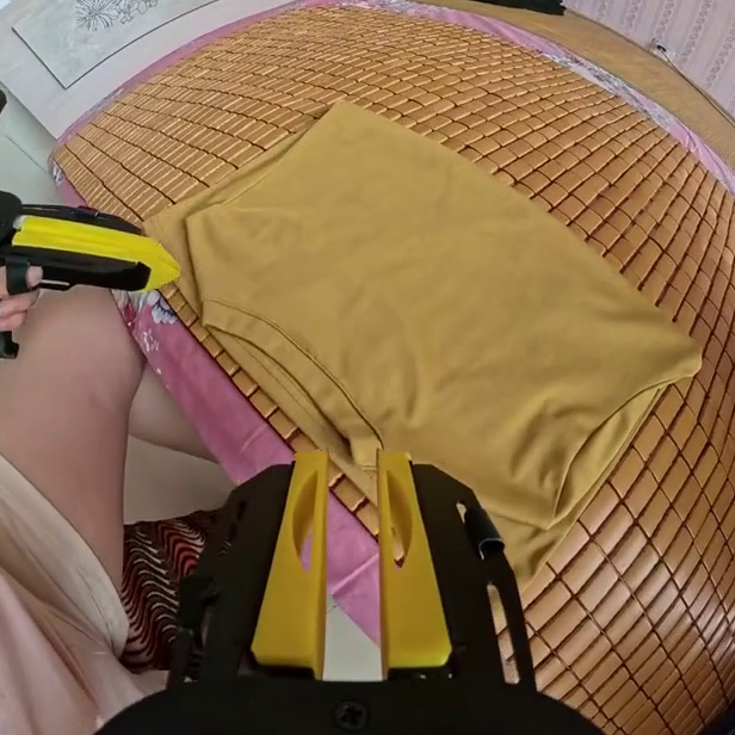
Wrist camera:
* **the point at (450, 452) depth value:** 24.9 cm
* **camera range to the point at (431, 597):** 5.9 cm
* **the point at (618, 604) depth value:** 19.4 cm
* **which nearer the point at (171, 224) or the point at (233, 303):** the point at (233, 303)
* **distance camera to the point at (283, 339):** 29.1 cm
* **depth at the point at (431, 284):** 30.2 cm
